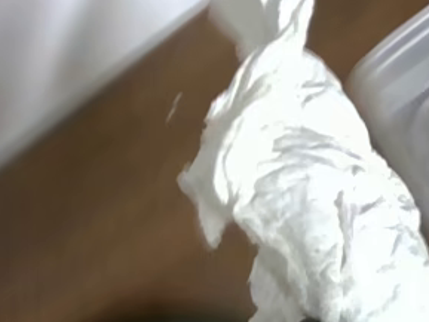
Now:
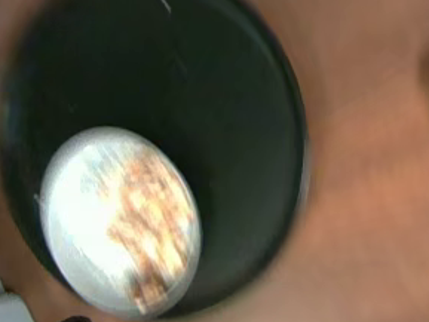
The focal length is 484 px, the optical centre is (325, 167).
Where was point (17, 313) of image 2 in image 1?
out of view
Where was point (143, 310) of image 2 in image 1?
out of view
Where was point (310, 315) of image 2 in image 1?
out of view
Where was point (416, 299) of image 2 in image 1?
out of view
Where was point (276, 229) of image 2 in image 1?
out of view
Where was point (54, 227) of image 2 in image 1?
out of view
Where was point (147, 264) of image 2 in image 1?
out of view
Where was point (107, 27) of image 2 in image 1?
out of view
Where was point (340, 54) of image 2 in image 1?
out of view
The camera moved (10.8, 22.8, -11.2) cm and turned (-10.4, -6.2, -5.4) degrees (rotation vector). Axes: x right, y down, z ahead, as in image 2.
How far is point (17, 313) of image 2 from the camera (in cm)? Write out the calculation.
Same point in image 1: out of view, so can't triangulate
Depth ≈ 55.5 cm
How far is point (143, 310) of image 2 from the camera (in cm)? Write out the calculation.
Same point in image 1: out of view, so can't triangulate
Depth ≈ 49.8 cm
